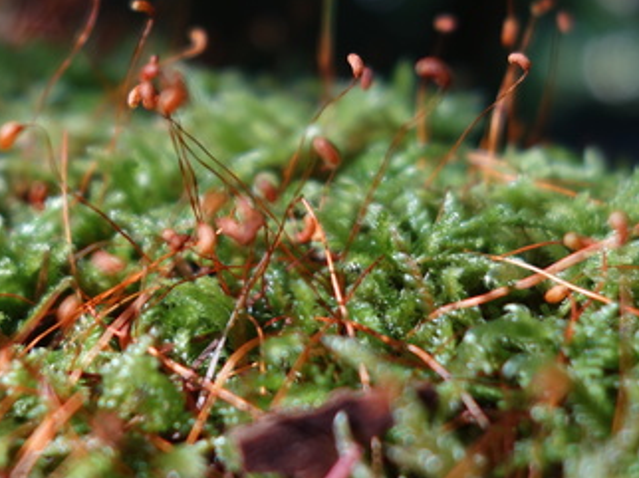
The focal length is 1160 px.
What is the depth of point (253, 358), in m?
0.106
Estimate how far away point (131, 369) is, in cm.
9.9
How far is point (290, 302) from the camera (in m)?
0.112
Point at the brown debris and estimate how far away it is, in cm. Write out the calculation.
Pixel: (312, 435)
Opposite edges: (243, 461), (387, 409)
Span in the image = √((387 − 243)² + (461 − 409)²) = 153 px
Physical span ≈ 1.2 cm
Distance from the camera = focal length × physical span / span in the image = 1160 × 1.2 / 153 = 9.1 cm
